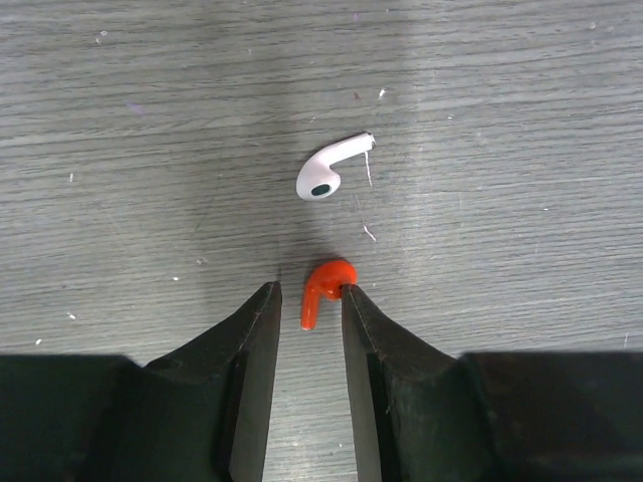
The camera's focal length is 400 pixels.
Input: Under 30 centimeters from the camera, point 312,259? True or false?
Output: true
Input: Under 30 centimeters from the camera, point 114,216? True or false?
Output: true
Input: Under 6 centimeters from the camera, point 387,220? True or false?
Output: false
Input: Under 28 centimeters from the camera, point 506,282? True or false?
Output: true
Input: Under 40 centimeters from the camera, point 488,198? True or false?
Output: true
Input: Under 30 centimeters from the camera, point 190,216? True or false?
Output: true
